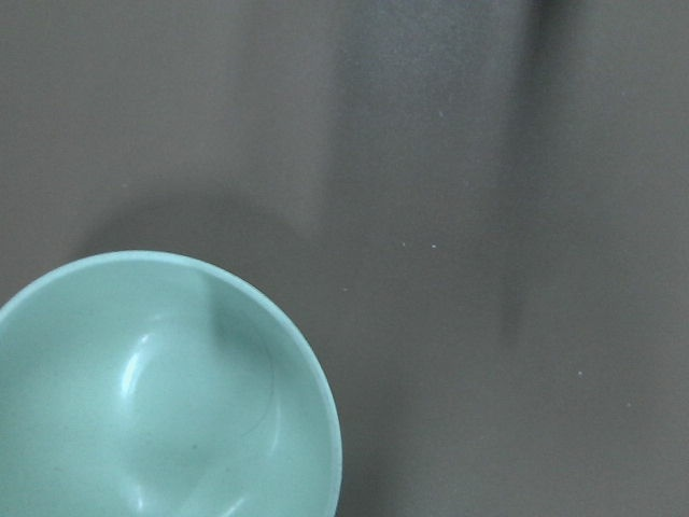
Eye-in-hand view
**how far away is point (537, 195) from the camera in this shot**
approximately 216 mm

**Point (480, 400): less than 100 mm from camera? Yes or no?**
no

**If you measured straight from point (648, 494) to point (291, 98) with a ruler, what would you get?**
approximately 232 mm

